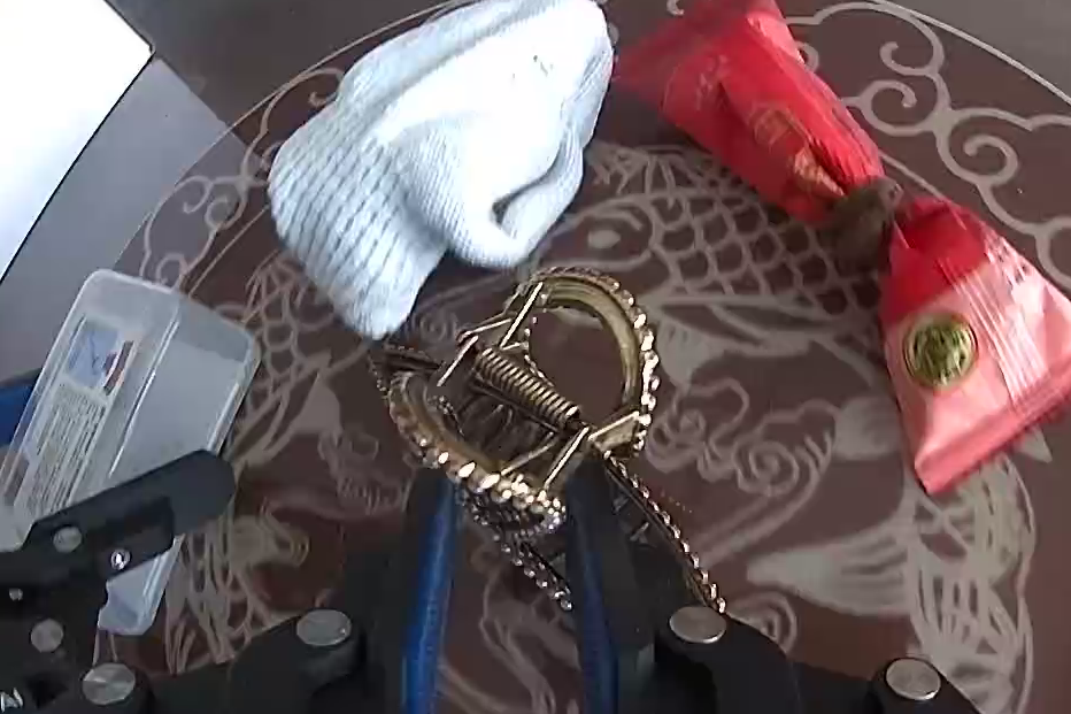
If this photo is mirrored horizontally, which side of the pale blue knitted sock at (434, 144) will the red candy-shaped pouch be on, right or left? Answer: left
Is the horizontal gap from the red candy-shaped pouch to the left edge bigger than half the image width? Answer: yes
